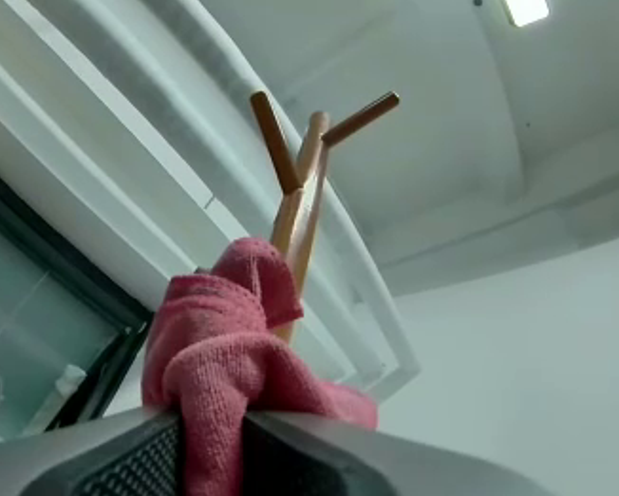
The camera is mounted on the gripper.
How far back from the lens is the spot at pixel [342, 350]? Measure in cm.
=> 141.5
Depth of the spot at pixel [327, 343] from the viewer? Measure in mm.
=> 1427
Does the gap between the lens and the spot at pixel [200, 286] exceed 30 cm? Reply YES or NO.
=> NO
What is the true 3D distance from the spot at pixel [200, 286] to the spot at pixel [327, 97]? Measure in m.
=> 1.892
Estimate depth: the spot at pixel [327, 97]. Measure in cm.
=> 174.2
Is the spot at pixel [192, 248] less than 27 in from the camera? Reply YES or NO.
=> NO
